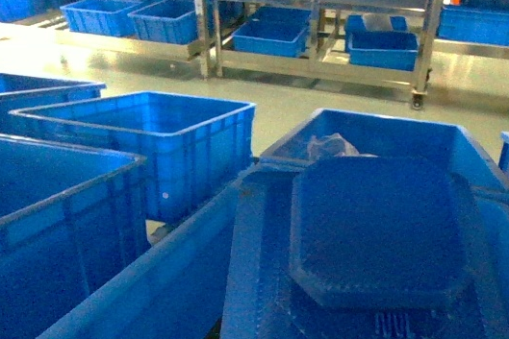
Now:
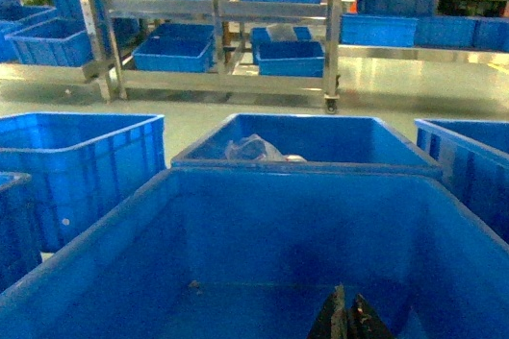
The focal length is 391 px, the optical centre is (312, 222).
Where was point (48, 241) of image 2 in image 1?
[150, 211]
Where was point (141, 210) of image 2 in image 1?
[232, 203]
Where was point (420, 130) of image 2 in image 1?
[506, 144]
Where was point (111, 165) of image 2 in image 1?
[206, 149]
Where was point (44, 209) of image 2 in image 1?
[149, 184]
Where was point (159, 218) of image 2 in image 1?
hidden
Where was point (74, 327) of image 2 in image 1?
[173, 298]
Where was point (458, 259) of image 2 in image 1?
out of view
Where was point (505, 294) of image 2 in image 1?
out of view
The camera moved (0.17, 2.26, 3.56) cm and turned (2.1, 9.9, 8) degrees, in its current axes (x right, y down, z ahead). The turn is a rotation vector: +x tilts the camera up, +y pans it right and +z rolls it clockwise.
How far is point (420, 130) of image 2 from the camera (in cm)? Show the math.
Match in image 1: (506, 144)
Lens distortion: small
Corrected for the turn = (506, 144) rotated by (-2.1, -9.9, -8) degrees = (416, 143)
Parallax in y = 143 - 130 = 13 px
Pixels from centre = 143 - 222 = -79 px
Depth = (focal length * move down - pixels from centre * move ahead) / parallax = (391 * 2.26 - (-79) * 3.56) / 13 = (883.66 - (-281.24)) / 13 = 1164.9 / 13 = 89.6 cm
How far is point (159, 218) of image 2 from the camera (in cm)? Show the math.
Match in image 1: hidden, so can't triangulate
Estimated depth ~ 40.1 cm
